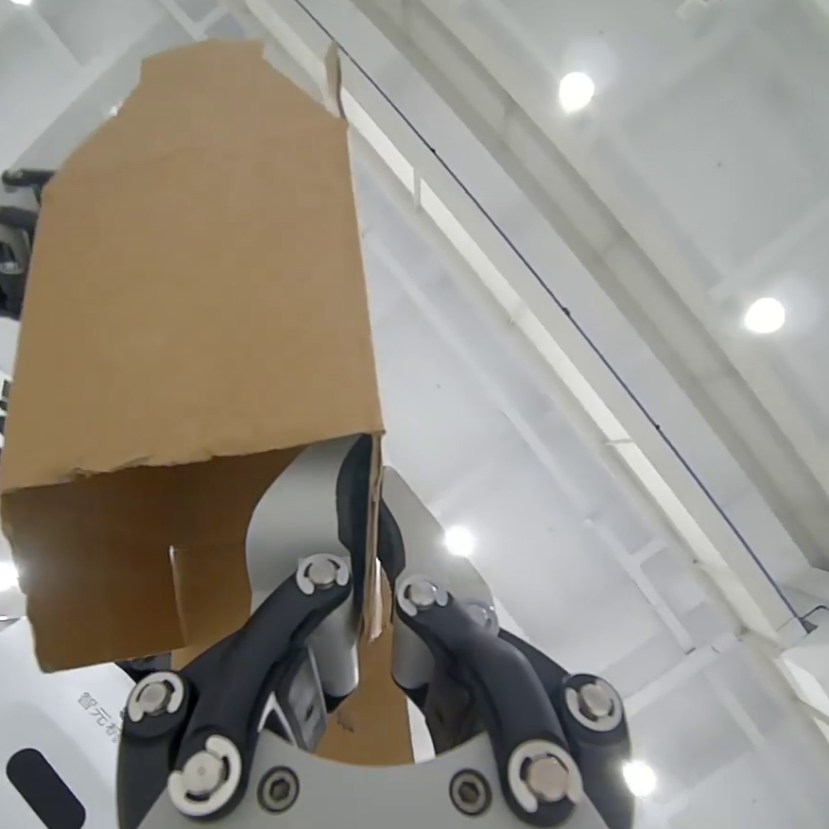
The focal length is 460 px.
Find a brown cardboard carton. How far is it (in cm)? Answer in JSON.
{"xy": [196, 337], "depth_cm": 11.5}
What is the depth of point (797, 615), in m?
4.142
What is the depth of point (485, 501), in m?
4.984
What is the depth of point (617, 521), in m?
4.823
